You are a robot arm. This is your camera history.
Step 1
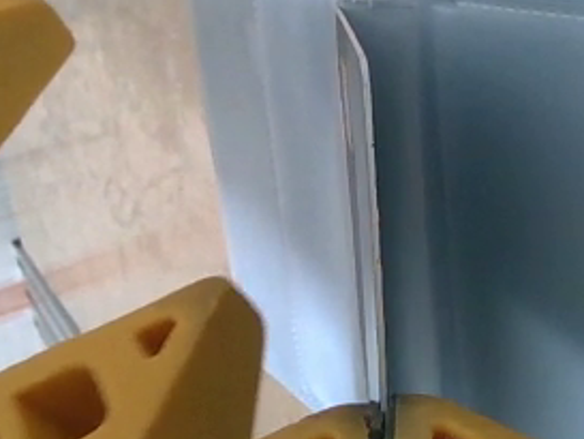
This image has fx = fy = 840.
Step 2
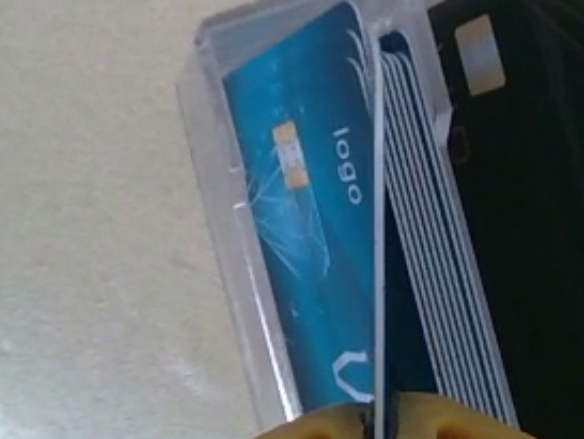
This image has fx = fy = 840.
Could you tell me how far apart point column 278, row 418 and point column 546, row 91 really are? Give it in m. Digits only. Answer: 0.094
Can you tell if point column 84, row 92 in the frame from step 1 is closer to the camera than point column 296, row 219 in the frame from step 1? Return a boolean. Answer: False
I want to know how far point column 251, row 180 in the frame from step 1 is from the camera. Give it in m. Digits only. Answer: 0.185
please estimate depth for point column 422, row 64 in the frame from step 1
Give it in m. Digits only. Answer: 0.116
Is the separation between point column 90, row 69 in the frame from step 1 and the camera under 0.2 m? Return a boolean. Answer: False
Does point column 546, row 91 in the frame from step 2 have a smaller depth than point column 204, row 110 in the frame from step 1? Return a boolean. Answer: True
